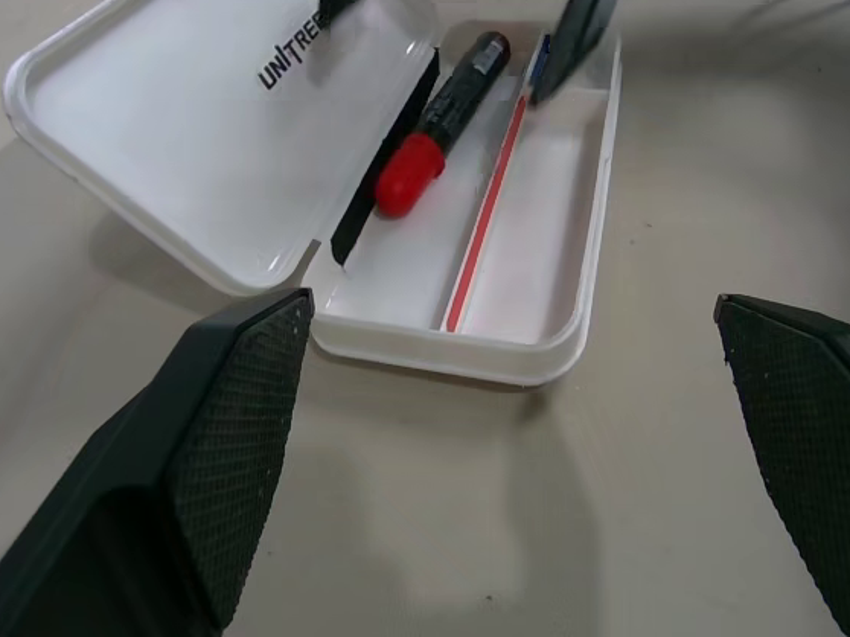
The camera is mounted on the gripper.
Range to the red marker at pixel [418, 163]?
Its depth is about 23.0 cm.
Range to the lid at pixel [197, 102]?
Its depth is about 18.6 cm.
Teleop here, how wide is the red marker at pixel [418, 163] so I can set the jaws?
My estimate is 1.7 cm.
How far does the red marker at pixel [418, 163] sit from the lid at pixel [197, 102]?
About 7.9 cm apart.
